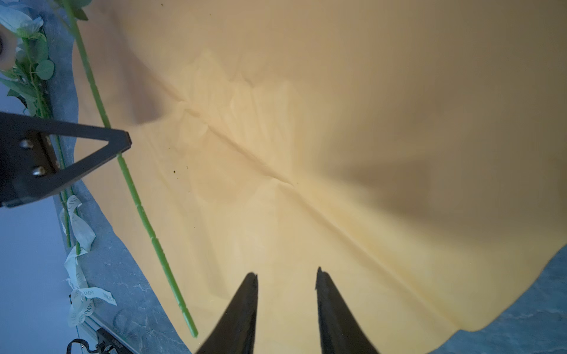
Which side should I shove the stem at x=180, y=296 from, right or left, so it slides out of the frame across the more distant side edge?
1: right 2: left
2
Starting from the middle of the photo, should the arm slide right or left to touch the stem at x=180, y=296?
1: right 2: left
2
